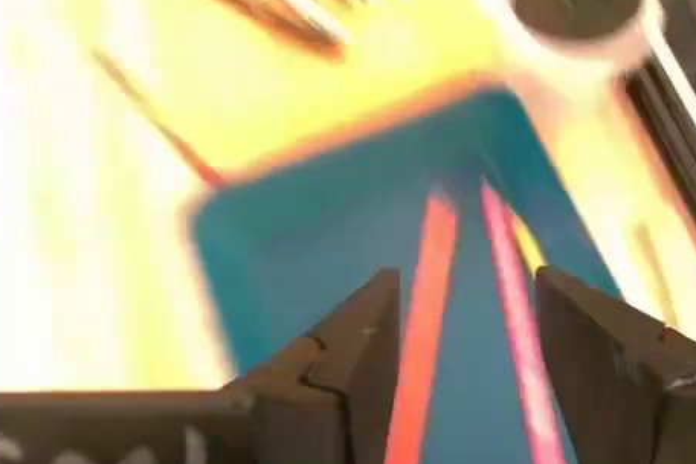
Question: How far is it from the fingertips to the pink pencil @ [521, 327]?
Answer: The pink pencil @ [521, 327] is 7.8 in away.

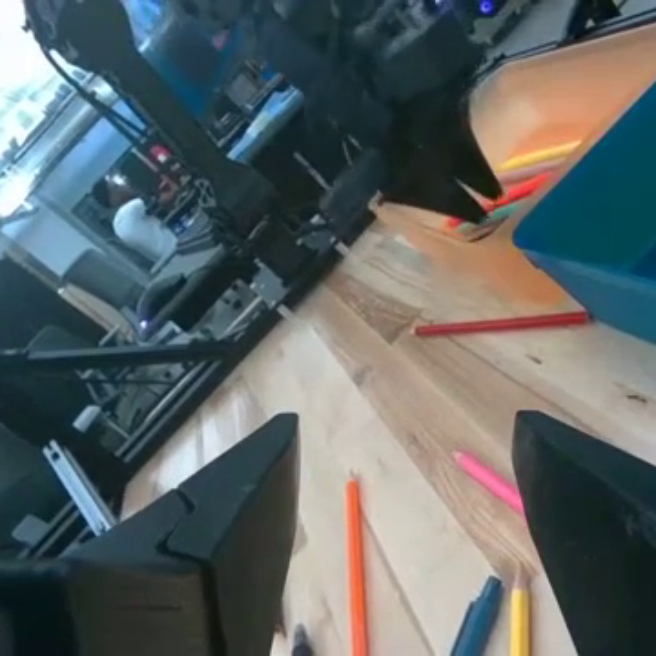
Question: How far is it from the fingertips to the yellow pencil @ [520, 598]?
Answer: The yellow pencil @ [520, 598] is 7.0 in away.

